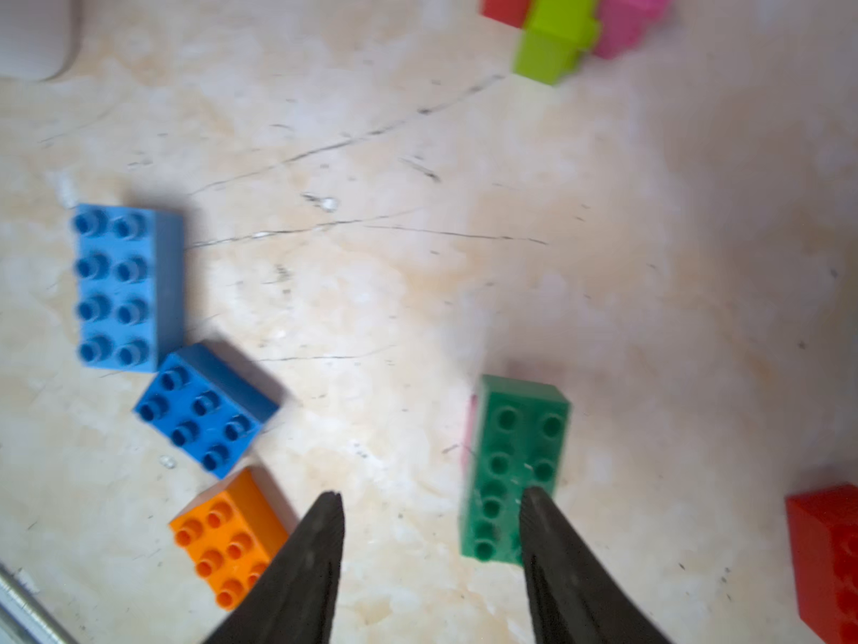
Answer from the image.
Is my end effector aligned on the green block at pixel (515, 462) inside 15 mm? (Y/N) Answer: N
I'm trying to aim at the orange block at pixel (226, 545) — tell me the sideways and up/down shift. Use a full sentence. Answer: Relative to where the gripper currently aims, the orange block at pixel (226, 545) lies 90 mm left and 70 mm down.
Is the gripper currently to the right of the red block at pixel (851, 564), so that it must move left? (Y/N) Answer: N
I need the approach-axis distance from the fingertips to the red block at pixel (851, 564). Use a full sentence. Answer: Along where the gripper points, the separation between its tips and the red block at pixel (851, 564) is 35 mm.
